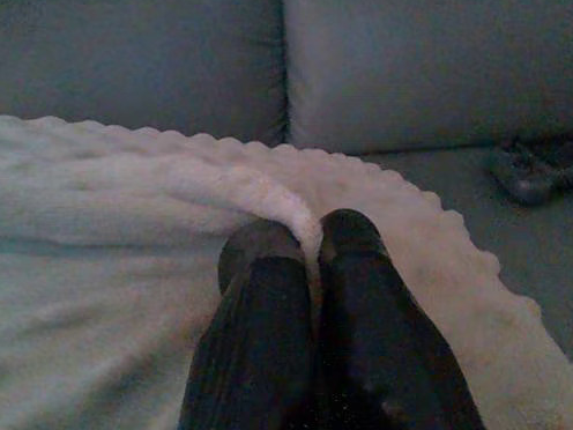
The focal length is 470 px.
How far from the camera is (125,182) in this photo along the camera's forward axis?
109 mm

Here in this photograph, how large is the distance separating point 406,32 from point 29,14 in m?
0.427

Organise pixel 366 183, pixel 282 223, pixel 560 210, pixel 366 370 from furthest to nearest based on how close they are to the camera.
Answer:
pixel 560 210
pixel 366 183
pixel 282 223
pixel 366 370

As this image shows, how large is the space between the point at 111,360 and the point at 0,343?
0.021m

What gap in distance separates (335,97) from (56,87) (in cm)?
33.1

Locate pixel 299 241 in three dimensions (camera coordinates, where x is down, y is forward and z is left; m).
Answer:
(0.005, 0.088, -0.002)

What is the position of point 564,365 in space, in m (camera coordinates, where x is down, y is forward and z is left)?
(0.030, 0.097, -0.056)

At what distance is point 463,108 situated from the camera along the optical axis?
22.30 inches

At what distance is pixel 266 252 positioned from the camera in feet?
0.255

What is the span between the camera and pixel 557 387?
0.296 ft

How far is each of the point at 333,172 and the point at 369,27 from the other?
421mm

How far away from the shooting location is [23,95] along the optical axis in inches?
21.07

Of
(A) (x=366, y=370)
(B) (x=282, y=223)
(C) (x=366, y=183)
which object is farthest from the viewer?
(C) (x=366, y=183)

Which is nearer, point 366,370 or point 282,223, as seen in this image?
point 366,370

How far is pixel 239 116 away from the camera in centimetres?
57.7

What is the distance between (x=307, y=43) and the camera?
0.545 meters

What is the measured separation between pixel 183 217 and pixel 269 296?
0.042 metres

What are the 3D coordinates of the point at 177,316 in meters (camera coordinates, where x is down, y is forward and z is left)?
(0.020, 0.092, 0.022)

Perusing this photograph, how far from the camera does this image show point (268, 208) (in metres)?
0.094

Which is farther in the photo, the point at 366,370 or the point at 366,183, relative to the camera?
the point at 366,183

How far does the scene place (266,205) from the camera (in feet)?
0.311

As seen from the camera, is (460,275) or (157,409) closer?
(157,409)
